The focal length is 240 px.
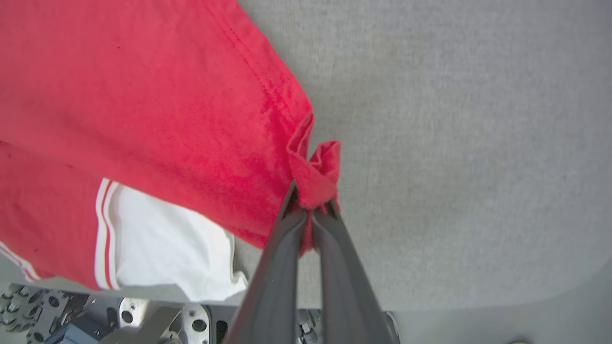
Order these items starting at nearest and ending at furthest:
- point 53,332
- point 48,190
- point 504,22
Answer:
point 504,22, point 48,190, point 53,332

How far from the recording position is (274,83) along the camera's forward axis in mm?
153

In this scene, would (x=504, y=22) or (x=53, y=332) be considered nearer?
(x=504, y=22)

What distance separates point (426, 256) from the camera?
0.596ft

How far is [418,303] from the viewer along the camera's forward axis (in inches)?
7.56

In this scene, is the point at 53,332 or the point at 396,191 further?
the point at 53,332

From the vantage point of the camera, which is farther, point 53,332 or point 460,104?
point 53,332

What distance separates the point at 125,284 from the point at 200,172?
0.126 meters

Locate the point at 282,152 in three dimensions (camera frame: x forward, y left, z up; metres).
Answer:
(0.158, 0.015, 0.012)

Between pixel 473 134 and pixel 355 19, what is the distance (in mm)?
113

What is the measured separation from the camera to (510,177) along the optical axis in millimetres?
168

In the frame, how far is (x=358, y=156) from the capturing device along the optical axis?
0.165 m

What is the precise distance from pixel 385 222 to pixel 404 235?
0.063 feet

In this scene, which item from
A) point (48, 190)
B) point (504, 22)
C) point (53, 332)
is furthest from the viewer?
point (53, 332)

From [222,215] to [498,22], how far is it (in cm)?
23.1

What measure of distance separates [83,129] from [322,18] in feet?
0.603

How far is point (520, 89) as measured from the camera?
0.157 meters

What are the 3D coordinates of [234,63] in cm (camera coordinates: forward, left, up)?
(15.3, 4.6, 7.0)

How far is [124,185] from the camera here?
17.1 cm

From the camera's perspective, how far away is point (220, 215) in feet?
0.542

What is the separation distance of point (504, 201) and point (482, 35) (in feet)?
0.395

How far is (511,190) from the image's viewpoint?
0.170 meters

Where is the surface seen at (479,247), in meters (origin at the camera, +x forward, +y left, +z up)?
(0.180, -0.137, -0.061)
